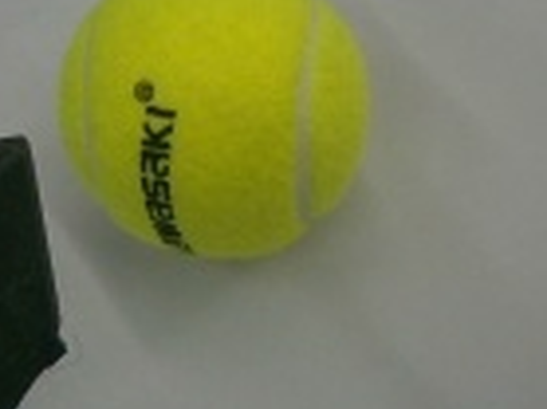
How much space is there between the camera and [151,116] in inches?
6.54

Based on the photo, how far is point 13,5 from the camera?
25.8 centimetres

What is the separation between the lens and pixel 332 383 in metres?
0.197

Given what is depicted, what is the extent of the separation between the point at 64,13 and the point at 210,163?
4.31 inches

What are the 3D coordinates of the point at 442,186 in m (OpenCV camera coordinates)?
(0.044, -0.005, 0.217)

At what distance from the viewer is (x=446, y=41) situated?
0.239 metres

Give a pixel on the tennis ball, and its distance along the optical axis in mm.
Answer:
(214, 104), 164 mm

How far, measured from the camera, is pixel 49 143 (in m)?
0.235

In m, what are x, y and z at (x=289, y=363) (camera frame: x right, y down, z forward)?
(0.004, 0.037, 0.201)

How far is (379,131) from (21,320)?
0.154m

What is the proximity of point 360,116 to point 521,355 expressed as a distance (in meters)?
0.068

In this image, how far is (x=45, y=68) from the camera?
0.246 m

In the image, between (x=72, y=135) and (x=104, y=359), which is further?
(x=104, y=359)

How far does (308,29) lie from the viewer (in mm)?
173

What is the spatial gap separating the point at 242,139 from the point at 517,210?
8.3cm

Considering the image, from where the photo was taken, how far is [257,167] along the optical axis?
0.169 m
